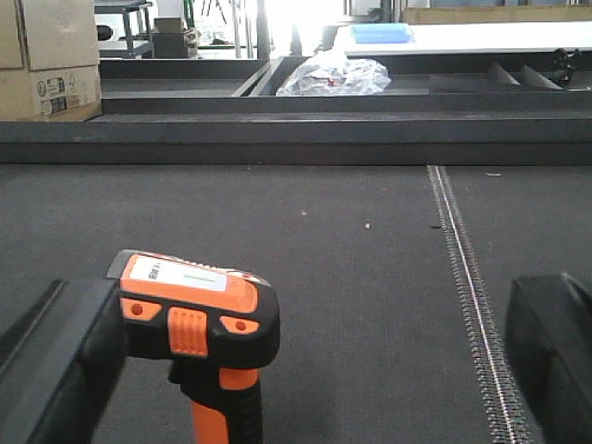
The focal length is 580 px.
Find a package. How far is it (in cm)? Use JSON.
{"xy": [328, 72], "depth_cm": 166.6}
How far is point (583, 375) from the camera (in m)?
0.086
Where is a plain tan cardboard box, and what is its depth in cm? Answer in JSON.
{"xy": [24, 45], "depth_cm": 98.4}
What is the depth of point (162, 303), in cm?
32.8
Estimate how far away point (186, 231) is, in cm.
77.1
